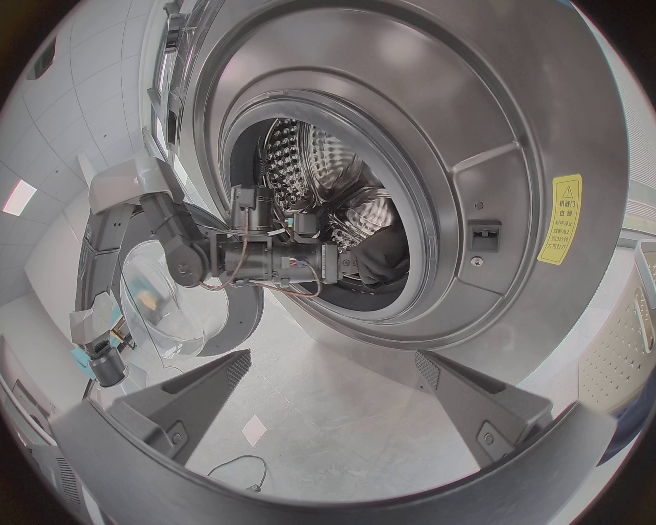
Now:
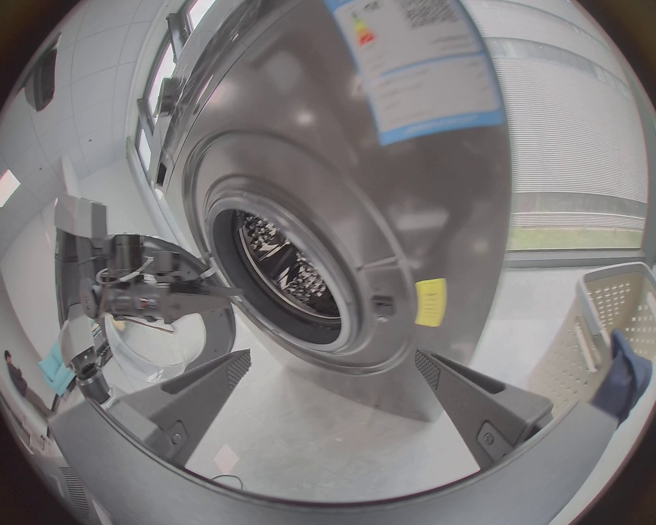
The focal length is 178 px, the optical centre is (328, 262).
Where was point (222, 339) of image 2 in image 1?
[248, 311]
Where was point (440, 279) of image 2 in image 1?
[577, 175]
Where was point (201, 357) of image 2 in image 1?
[225, 330]
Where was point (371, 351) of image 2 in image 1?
[441, 317]
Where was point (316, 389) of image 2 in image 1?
[351, 366]
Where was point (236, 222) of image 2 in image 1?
[261, 167]
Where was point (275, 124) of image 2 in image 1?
out of view
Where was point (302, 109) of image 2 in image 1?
out of view
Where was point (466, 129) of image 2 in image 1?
out of view
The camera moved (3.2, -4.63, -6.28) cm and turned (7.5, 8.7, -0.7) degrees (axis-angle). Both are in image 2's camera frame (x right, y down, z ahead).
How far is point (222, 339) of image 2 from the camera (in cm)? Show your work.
Match in image 1: (248, 311)
Lens distortion: too large to triangulate
Depth ~ 41.1 cm
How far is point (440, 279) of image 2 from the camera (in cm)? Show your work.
Match in image 1: (577, 175)
Lens distortion: too large to triangulate
Depth ~ 11.6 cm
